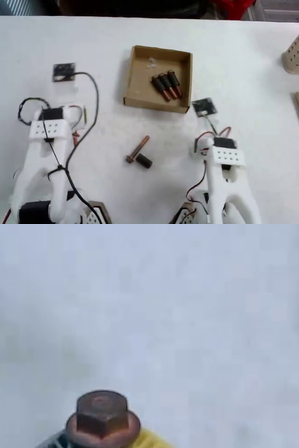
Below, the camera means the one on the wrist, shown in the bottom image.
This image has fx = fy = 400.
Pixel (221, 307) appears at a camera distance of 18.3 cm.
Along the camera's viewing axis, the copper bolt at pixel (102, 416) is 11.0 cm out.
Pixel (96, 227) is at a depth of 18.4 cm.
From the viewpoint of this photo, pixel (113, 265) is 18.3 cm away.
